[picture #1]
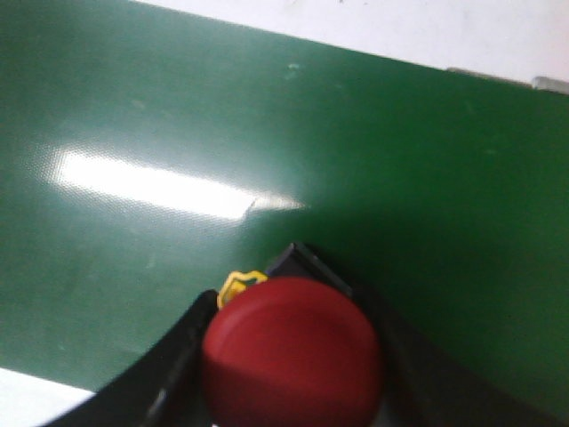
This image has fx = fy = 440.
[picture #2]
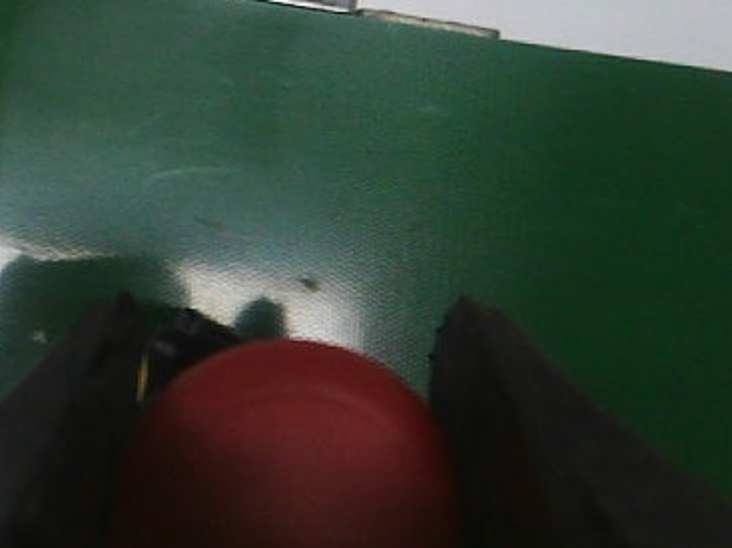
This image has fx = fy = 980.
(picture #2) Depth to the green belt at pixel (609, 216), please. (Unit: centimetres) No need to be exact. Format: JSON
{"result_cm": 21}
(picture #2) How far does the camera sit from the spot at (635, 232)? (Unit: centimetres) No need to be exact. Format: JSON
{"result_cm": 22}
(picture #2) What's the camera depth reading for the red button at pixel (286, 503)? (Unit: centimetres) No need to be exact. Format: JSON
{"result_cm": 11}
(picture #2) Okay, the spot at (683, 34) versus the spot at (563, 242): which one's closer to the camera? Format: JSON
{"result": "spot at (563, 242)"}
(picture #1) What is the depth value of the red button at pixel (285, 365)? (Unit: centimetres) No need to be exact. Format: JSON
{"result_cm": 8}
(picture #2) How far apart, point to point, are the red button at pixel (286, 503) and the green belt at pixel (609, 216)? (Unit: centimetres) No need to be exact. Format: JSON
{"result_cm": 13}
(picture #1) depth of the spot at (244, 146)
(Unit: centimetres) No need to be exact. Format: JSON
{"result_cm": 17}
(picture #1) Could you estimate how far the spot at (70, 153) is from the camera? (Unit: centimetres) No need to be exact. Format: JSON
{"result_cm": 17}
